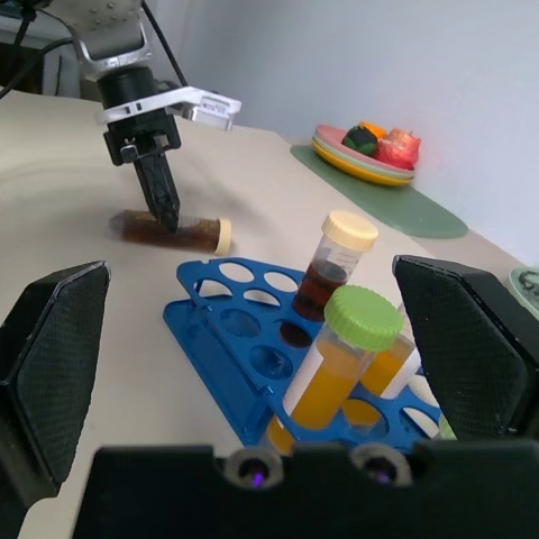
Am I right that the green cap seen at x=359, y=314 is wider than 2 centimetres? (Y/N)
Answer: Y
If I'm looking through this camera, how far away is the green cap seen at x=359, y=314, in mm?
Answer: 197 millimetres
